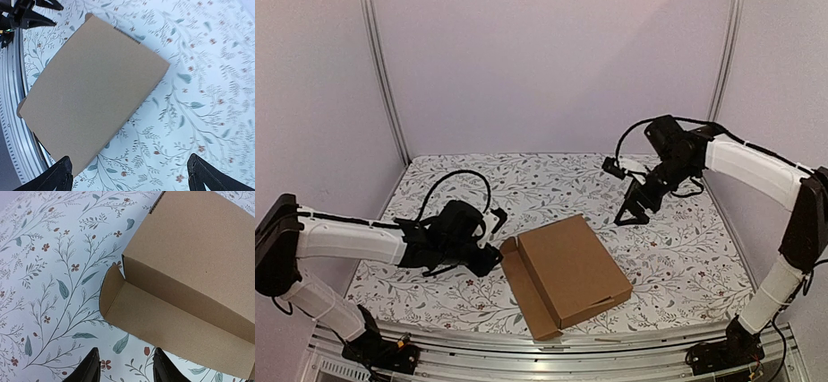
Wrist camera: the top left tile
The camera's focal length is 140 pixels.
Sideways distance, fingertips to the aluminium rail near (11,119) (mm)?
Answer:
left 343 mm
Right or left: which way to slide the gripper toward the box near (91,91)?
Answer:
left
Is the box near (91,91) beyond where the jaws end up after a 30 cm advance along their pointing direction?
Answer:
no
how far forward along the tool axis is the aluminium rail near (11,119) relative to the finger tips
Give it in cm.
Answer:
17.6 cm
